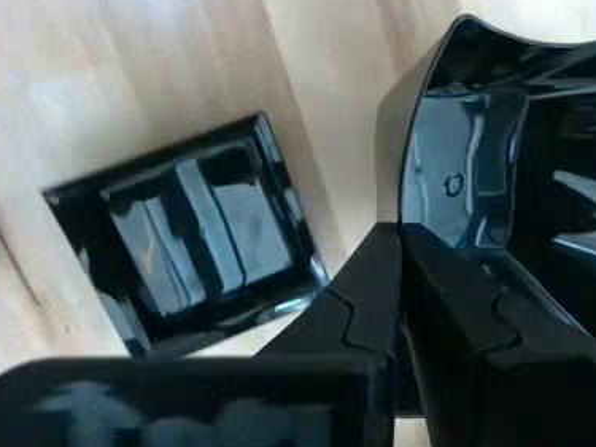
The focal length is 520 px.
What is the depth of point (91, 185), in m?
0.145
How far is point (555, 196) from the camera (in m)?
0.144
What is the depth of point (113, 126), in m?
0.152
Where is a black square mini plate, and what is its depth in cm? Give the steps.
Location: (185, 226)
Endpoints: (90, 281), (297, 203)
Size in the image = sqrt((297 - 90)^2 + (281 - 203)^2) = 221 px
Actual size: about 6.2 cm
Depth = focal length * actual size / size in the image = 520 * 6.2 / 221 = 14.6 cm
